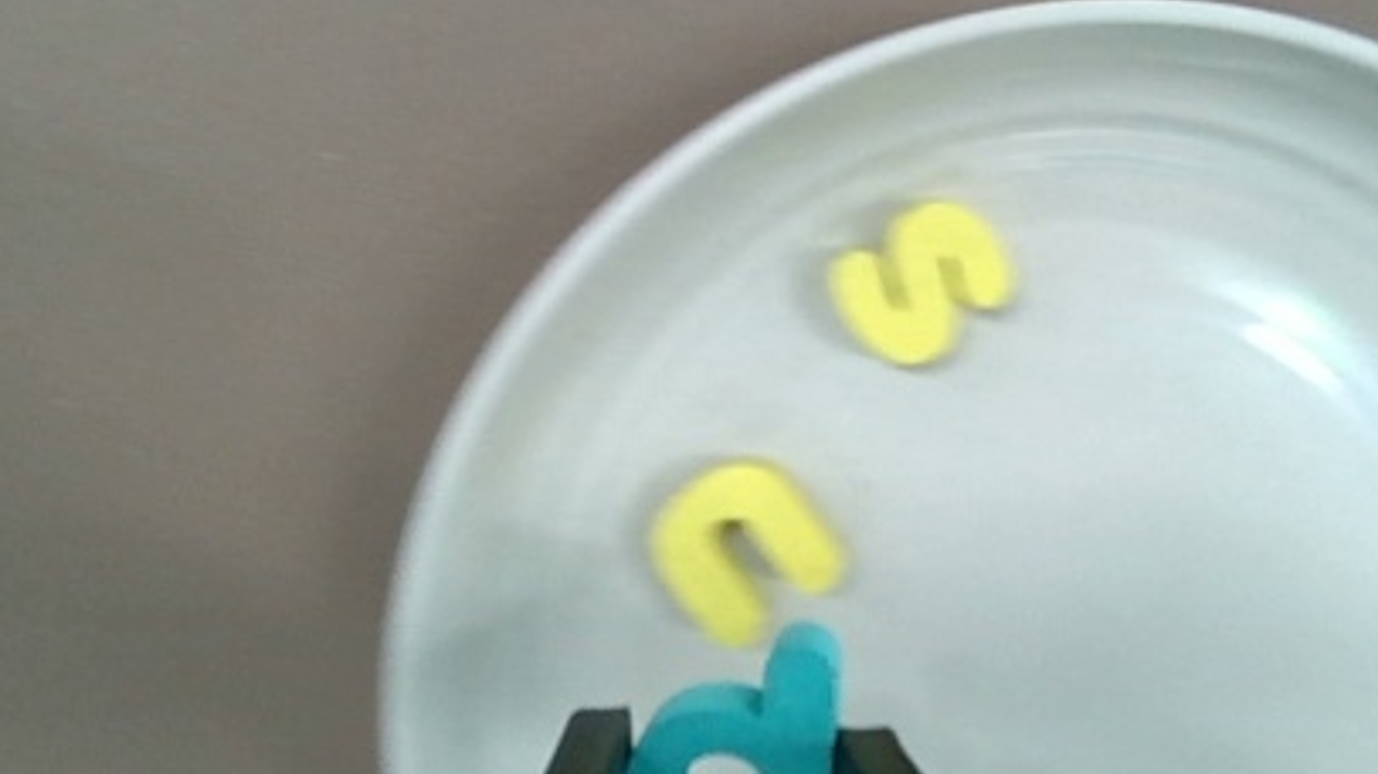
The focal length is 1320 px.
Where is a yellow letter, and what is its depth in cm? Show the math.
Location: (741, 497)
Edges: (673, 596), (810, 501)
Span in the image = √((810 - 673)² + (596 - 501)²) = 167 px
Physical span ≈ 2.4 cm
Depth = focal length × physical span / span in the image = 1320 × 2.4 / 167 = 19.0 cm
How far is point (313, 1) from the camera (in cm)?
19.0
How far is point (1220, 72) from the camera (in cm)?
18.1
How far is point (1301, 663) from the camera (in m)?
0.203
